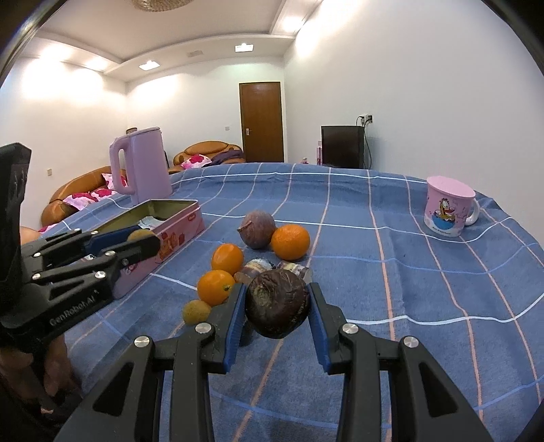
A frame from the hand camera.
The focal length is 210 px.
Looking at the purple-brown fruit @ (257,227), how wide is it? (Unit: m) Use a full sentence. In reality, the purple-brown fruit @ (257,227) is 0.041 m wide.
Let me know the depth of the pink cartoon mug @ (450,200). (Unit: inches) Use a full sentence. The pink cartoon mug @ (450,200) sits 9.6 in from the camera.
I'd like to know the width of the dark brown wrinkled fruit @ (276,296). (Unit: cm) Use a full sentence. The true width of the dark brown wrinkled fruit @ (276,296) is 3.6 cm.
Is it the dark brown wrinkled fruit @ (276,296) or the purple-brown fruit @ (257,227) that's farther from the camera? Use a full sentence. For the dark brown wrinkled fruit @ (276,296) versus the purple-brown fruit @ (257,227), the deeper object is the purple-brown fruit.
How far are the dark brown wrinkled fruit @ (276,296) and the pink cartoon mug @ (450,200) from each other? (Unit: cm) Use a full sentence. The distance of the dark brown wrinkled fruit @ (276,296) from the pink cartoon mug @ (450,200) is about 32.6 cm.
